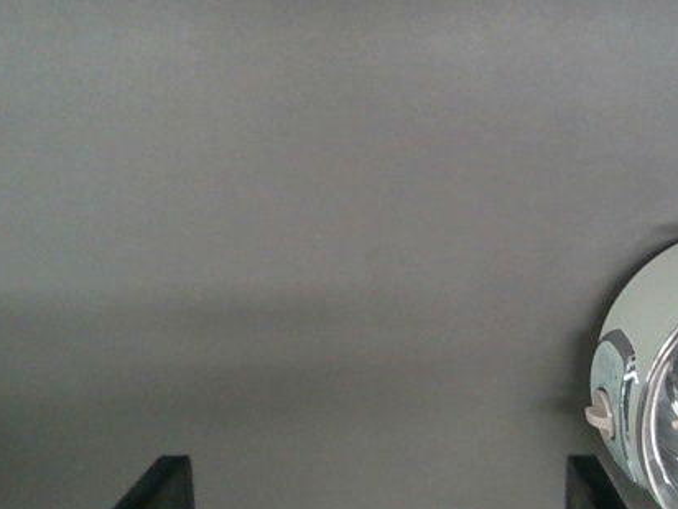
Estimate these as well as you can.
Query: Check if the spot at column 195, row 407 is closer to camera than the spot at column 443, row 22. Reply YES or NO.
Result: NO
Query: Check if the spot at column 453, row 17 is closer to camera than the spot at column 10, row 397. Reply YES or NO.
Result: YES
Query: How far is the spot at column 195, row 407 to the spot at column 5, row 4? Report lengths in inches. Tell me briefly.
Result: Straight-line distance, the spot at column 195, row 407 to the spot at column 5, row 4: 15.4 inches.
Query: Give the depth of the spot at column 272, row 315 relative to the camera. Report lengths in inches. Tell me briefly.
Result: The camera sees the spot at column 272, row 315 at a depth of 23.4 inches.
Query: Work out how far the spot at column 348, row 119 is from the camera's viewpoint. Report lengths in inches. Tell me briefly.
Result: In this image, the depth of the spot at column 348, row 119 is roughly 21.6 inches.
Query: What depth would a depth sensor at the camera report for the spot at column 5, row 4? Report lengths in inches. Tell me briefly.
Result: Looking through the camera, the spot at column 5, row 4 is about 22.4 inches away.
